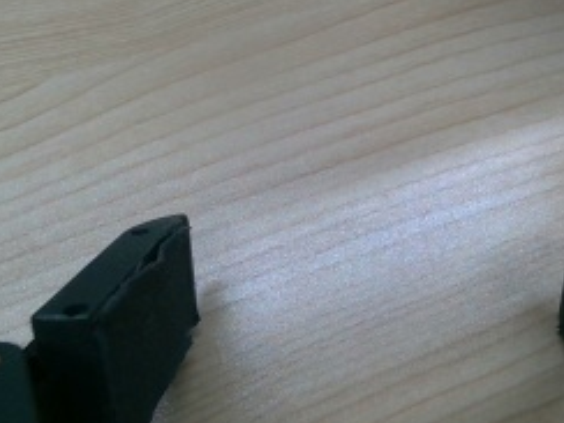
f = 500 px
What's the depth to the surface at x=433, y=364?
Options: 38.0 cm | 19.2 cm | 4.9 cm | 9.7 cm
9.7 cm
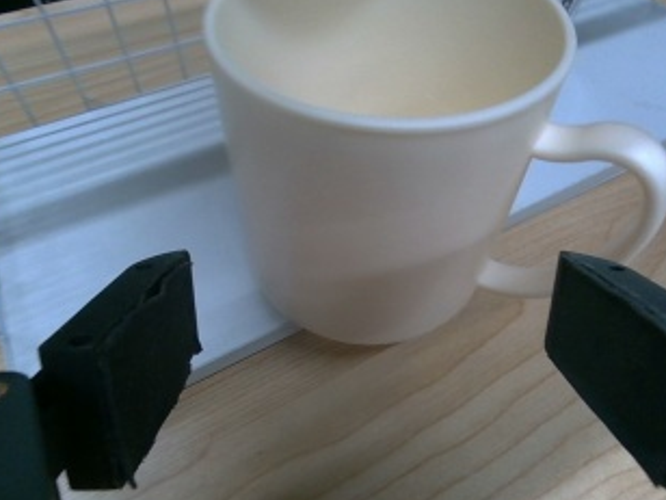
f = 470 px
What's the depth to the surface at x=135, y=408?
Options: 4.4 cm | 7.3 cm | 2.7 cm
7.3 cm
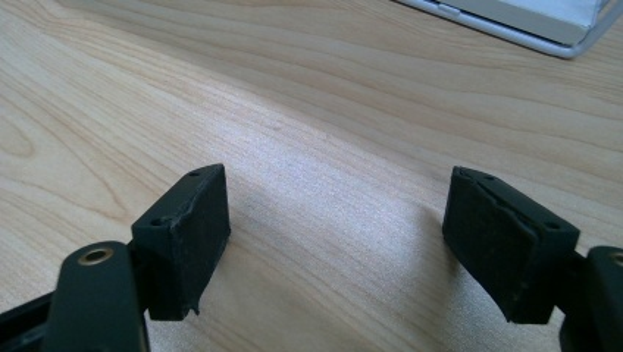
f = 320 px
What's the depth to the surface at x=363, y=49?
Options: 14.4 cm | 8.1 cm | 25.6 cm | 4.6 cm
14.4 cm
